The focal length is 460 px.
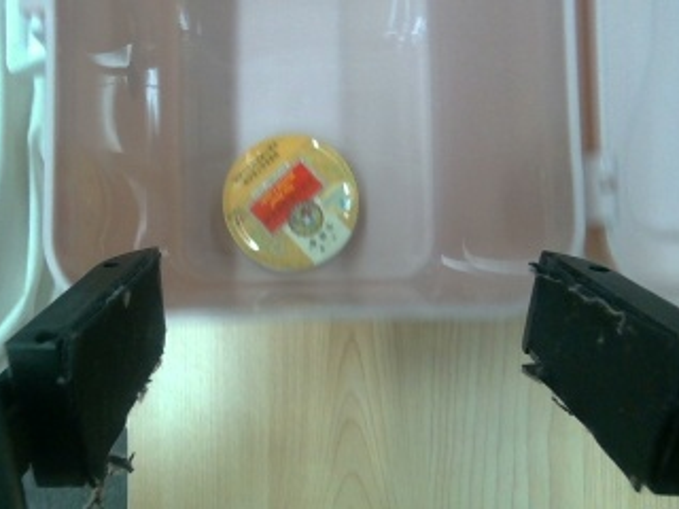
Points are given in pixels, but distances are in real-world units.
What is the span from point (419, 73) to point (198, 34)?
12.7cm

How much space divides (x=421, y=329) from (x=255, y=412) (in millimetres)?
105

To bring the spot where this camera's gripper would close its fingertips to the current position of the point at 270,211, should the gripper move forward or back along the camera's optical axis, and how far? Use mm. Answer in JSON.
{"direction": "forward", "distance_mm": 132}

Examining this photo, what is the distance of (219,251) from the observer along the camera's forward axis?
0.836ft

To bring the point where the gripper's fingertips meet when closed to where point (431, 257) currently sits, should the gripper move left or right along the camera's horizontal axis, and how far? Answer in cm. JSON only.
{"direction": "right", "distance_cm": 5.2}

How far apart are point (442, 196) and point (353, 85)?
0.08 m

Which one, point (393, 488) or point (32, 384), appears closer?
point (32, 384)

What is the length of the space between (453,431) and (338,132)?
0.18 m

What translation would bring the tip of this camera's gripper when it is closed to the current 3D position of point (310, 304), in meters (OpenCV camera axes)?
(-0.015, 0.022, 0.147)

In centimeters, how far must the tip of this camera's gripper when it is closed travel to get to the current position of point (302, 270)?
14.7

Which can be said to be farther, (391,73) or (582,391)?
(391,73)

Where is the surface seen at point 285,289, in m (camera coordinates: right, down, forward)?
(-0.031, 0.020, 0.258)

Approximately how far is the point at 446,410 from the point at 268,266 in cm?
13.0

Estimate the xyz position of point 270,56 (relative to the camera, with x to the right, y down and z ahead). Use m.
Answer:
(-0.039, -0.112, 0.258)

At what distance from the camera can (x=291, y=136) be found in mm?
246

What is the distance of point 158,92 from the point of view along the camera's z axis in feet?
0.81

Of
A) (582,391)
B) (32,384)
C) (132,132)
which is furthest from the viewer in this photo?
(132,132)

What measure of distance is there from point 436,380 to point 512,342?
4.8 cm

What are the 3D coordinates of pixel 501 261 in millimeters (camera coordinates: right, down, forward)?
(90, 4, 268)

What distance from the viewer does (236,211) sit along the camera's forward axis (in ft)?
0.80

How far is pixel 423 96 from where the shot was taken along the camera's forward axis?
26.5 centimetres

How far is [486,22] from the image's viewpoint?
10.56 inches

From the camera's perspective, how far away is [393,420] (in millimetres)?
264

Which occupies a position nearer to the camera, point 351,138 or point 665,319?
point 665,319

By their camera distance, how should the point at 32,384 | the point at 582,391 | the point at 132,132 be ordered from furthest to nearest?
the point at 132,132 → the point at 582,391 → the point at 32,384

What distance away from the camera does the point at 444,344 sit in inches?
10.49

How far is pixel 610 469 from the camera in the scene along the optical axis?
27.4 cm
